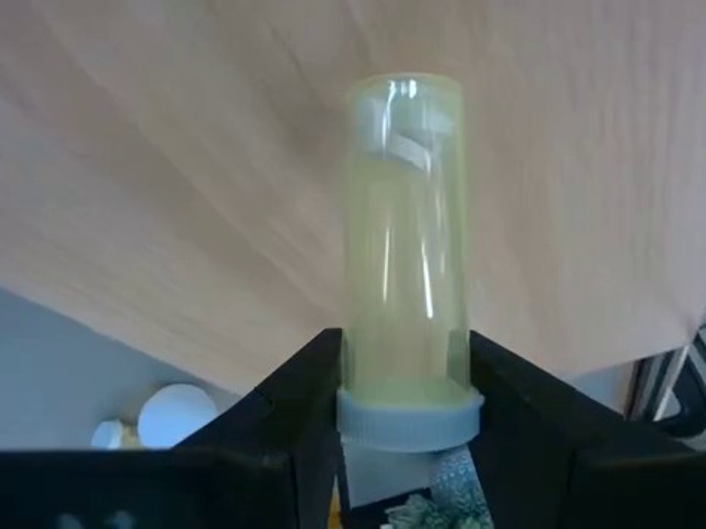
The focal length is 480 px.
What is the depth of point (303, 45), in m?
0.086
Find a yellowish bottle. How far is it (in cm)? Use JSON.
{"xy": [406, 248], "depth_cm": 8.3}
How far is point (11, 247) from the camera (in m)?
0.118
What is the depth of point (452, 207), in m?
0.086
